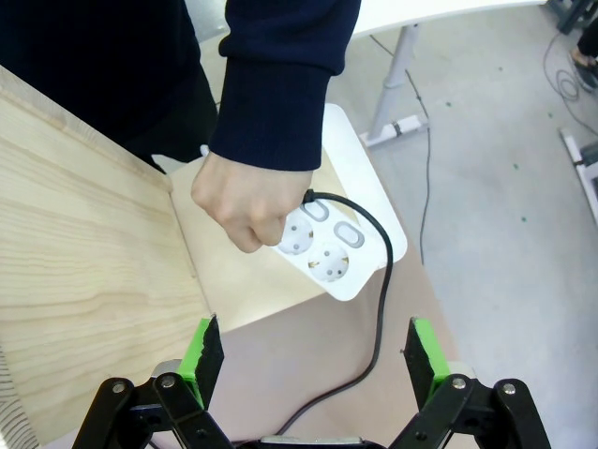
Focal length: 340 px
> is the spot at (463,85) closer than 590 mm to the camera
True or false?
False
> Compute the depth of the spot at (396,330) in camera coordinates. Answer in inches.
15.4 in
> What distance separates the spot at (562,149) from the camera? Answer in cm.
134.3 cm
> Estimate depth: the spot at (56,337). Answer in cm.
12.7 cm
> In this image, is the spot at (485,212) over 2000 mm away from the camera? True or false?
False
